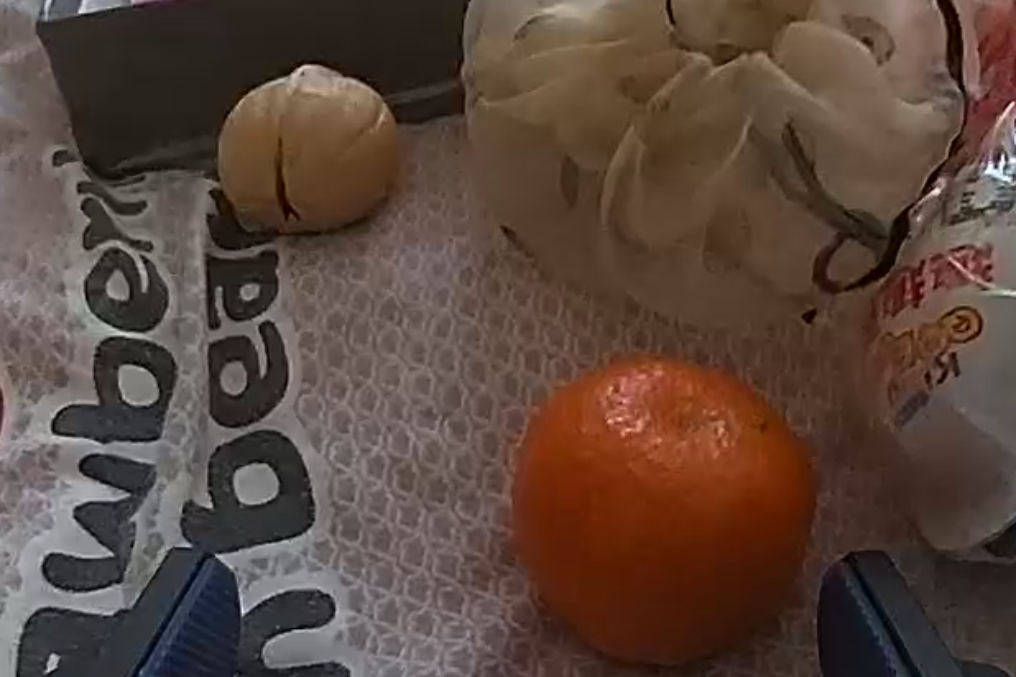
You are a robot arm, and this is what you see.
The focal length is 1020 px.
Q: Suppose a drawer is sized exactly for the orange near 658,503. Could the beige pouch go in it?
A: No
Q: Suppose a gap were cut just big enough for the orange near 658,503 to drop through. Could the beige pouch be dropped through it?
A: No
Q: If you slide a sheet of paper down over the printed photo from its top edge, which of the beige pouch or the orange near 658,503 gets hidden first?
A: The beige pouch
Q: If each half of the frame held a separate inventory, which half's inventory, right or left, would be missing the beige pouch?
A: Left
